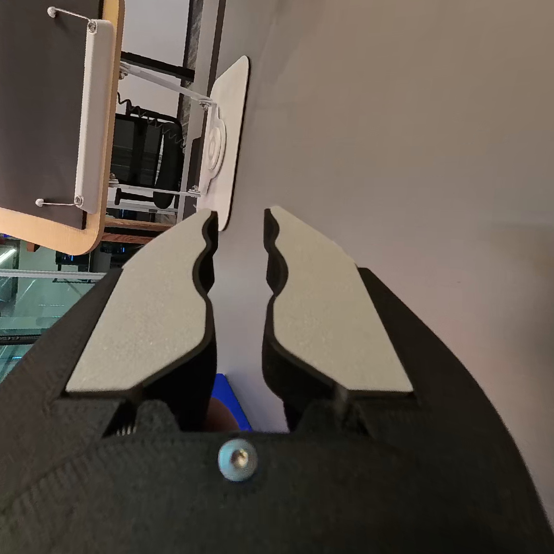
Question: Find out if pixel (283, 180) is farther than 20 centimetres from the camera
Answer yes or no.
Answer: yes

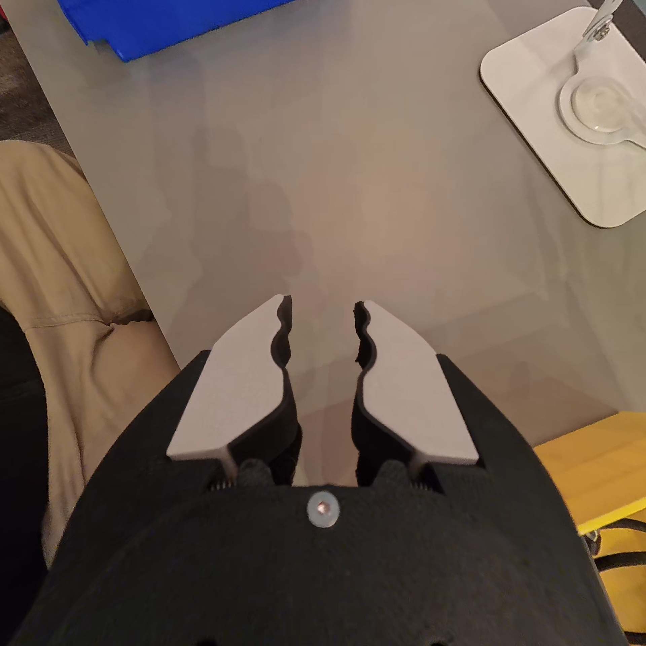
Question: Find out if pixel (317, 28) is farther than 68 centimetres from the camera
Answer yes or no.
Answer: no

